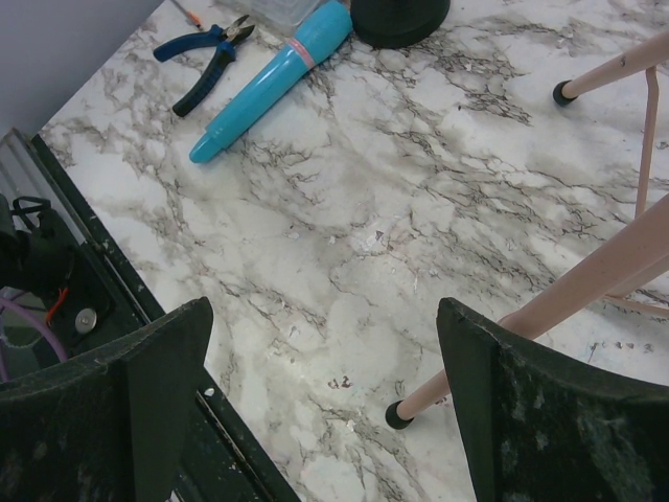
> Please report the distance between the lens and pixel x=317, y=127. (Unit: centimetres) Answer in JSON.
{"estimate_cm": 44.5}
> Quick check: how far is pixel x=387, y=389 from pixel x=85, y=205 (centimetres)? Answer in JSON.
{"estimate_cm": 44.6}
> Estimate the camera's range to pixel x=85, y=205. (Unit: centimetres) Answer in JSON.
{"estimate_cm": 52.3}
> Depth estimate for pixel x=255, y=411, please. (Unit: centimetres) Answer in JSON.
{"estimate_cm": 36.9}
> I'd like the distance from the camera to pixel x=640, y=269. (Unit: centimetres) Answer in JSON.
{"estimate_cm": 12.6}
> Work out how far pixel x=387, y=389 is from the camera's viewpoint. (Unit: centimetres) Answer in JSON.
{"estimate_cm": 34.0}
